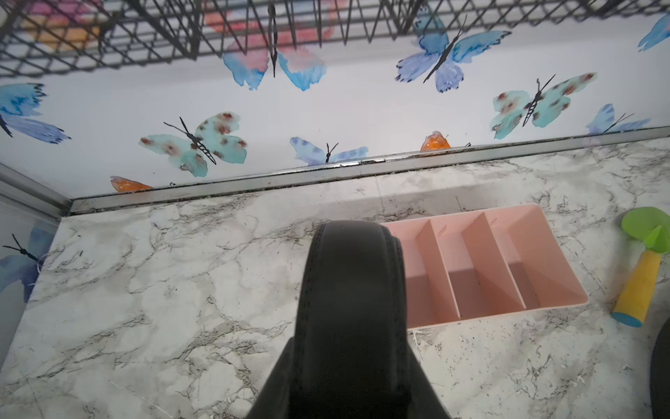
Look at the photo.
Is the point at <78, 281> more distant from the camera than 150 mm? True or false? true
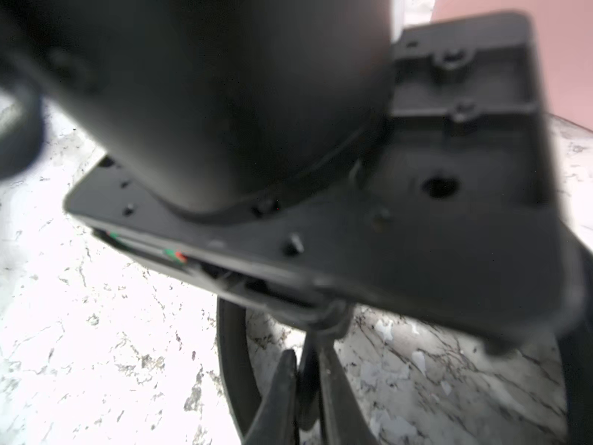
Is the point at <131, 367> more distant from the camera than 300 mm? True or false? false
